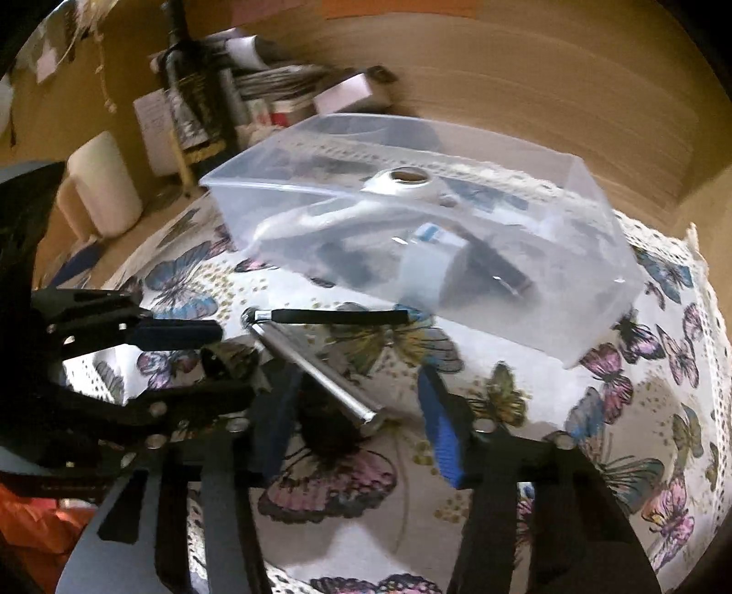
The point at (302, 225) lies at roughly 15.3 cm from the camera.
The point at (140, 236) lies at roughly 27.9 cm from the camera.
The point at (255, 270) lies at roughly 19.8 cm from the camera.
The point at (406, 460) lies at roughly 11.4 cm from the camera.
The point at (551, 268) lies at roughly 10.0 cm from the camera.
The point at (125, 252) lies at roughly 26.2 cm from the camera.
